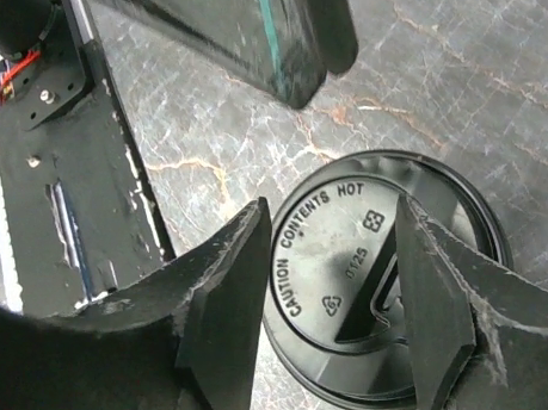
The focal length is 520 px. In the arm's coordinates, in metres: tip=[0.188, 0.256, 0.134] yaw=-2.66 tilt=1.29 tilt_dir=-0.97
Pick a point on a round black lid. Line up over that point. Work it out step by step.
Round black lid: pixel (334, 303)
Going straight down, the gripper lands at: (364, 233)
Offset right in the picture: about -0.011 m
Offset up in the picture: about -0.023 m
Picture right, in the arm's axes = (cos(yaw), sin(yaw)) = (cos(-2.66), sin(-2.66)) = (-0.886, -0.463)
Picture up, in the arm's axes = (-sin(yaw), cos(yaw)) = (0.463, -0.886)
Move = offset right * picture right + offset up * picture up = -0.011 * (-0.886, -0.463) + (-0.023) * (0.463, -0.886) = (-0.001, 0.025) m
Goal = tip + move = (0.188, 0.256) + (-0.001, 0.025) = (0.187, 0.281) m
Length of the move = sqrt((-0.001)^2 + 0.025^2) = 0.025 m
Lined up to begin with (within 0.02 m)? 0.025 >= 0.02, so no
